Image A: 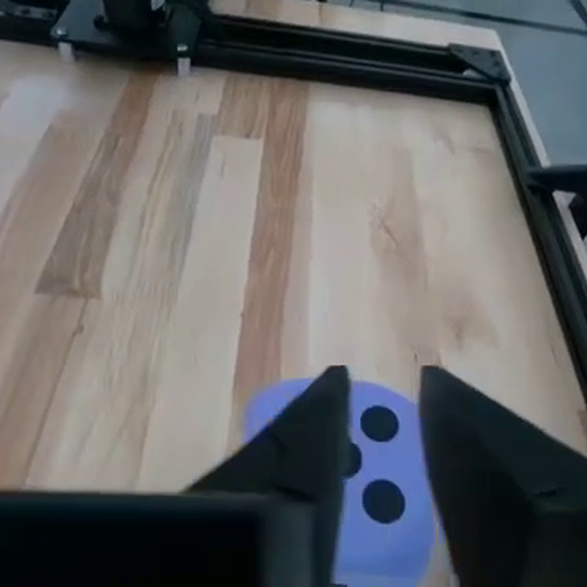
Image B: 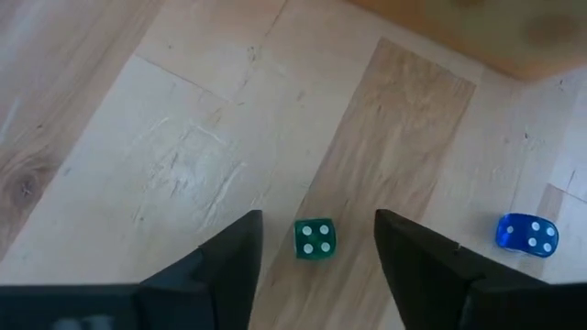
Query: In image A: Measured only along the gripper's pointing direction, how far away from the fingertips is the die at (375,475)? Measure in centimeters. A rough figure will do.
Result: 8 cm
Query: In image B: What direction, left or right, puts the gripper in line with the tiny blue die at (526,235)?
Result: Right
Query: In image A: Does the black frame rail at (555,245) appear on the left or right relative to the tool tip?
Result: Right
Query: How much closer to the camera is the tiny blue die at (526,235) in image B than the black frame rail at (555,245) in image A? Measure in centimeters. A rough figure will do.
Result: 31 cm
